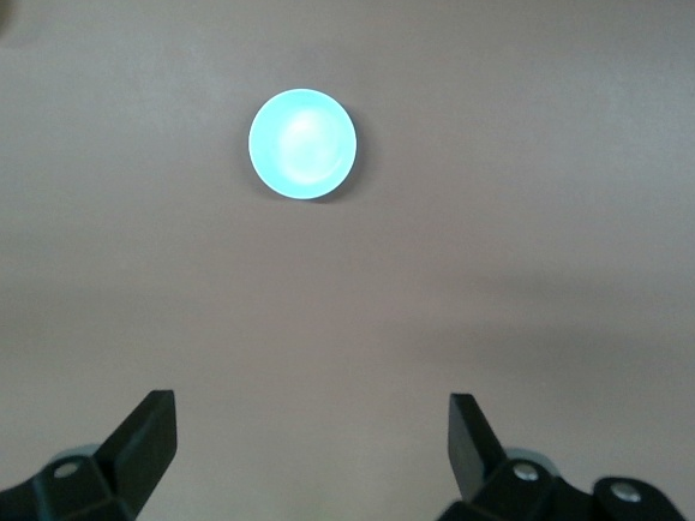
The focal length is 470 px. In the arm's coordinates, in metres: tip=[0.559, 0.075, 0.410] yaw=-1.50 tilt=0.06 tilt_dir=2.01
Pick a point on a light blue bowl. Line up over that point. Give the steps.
Light blue bowl: at (303, 145)
Where the gripper would land: (354, 238)
Error right in the image ≈ -0.060 m
Error up in the image ≈ 0.111 m
Image right, in the arm's axes = (cos(yaw), sin(yaw)) = (cos(-1.50), sin(-1.50)) = (0.071, -0.997)
Image up, in the arm's axes = (-sin(yaw), cos(yaw)) = (0.997, 0.071)
Move = error right × image right + error up × image up = -0.060 × (0.071, -0.997) + 0.111 × (0.997, 0.071) = (0.106, 0.068) m
Target = tip + move = (0.559, 0.075) + (0.106, 0.068) = (0.665, 0.143) m
Length of the move = √(0.106² + 0.068²) = 0.126 m
Already lined up (within 0.02 m)? 0.126 ≥ 0.02, so no
